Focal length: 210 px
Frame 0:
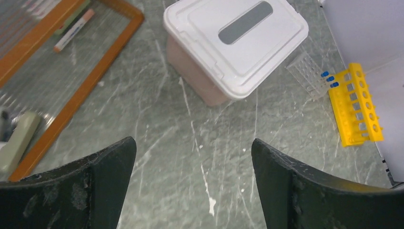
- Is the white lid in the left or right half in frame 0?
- Right
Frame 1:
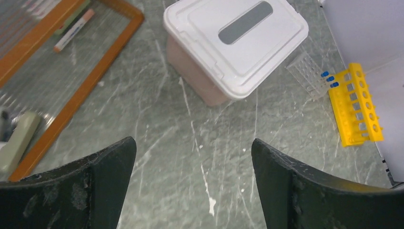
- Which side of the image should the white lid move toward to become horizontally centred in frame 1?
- Left
